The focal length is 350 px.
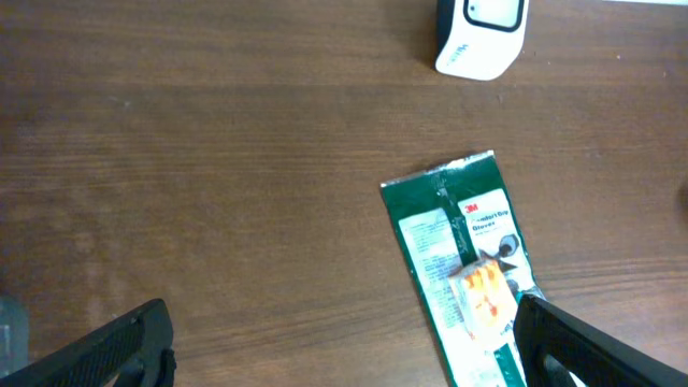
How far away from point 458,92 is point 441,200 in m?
0.15

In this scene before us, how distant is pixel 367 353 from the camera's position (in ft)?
1.10

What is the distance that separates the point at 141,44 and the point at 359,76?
0.24 metres

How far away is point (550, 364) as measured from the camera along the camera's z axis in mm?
80

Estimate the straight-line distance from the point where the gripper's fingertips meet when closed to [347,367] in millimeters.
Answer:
268

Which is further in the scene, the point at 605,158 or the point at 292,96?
the point at 605,158

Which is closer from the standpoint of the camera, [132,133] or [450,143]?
[132,133]

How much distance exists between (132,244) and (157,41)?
0.21 meters

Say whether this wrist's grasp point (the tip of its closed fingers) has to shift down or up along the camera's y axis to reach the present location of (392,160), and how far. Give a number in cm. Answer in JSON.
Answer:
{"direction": "up", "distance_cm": 7.2}

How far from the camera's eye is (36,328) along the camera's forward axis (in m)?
0.28

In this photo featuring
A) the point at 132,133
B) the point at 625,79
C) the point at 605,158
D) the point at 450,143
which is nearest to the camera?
the point at 132,133

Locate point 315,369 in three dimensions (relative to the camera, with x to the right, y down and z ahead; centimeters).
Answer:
(-2.8, 16.2, 32.3)

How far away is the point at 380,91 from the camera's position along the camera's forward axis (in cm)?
41.2

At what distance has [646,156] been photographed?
48.0cm

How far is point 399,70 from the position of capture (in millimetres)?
425

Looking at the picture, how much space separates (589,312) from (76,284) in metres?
0.53

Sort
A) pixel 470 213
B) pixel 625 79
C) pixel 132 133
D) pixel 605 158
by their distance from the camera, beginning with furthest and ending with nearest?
pixel 625 79, pixel 605 158, pixel 470 213, pixel 132 133

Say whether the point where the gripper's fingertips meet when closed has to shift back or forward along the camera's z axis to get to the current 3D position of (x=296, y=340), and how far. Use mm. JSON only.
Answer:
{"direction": "forward", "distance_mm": 231}

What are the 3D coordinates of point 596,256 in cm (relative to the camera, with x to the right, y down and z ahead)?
(30.5, 7.6, 42.1)

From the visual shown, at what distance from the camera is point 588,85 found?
48.9 cm

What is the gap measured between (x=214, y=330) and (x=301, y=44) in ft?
1.04

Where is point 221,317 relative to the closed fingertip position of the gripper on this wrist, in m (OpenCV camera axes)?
(-0.112, 0.079, 0.222)

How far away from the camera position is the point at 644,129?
492mm

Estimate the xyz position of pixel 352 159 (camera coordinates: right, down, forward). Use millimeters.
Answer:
(7, -38, 383)

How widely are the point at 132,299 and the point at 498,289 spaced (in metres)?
0.34

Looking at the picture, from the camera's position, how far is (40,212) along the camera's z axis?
1.004 ft

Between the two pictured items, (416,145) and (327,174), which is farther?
(416,145)
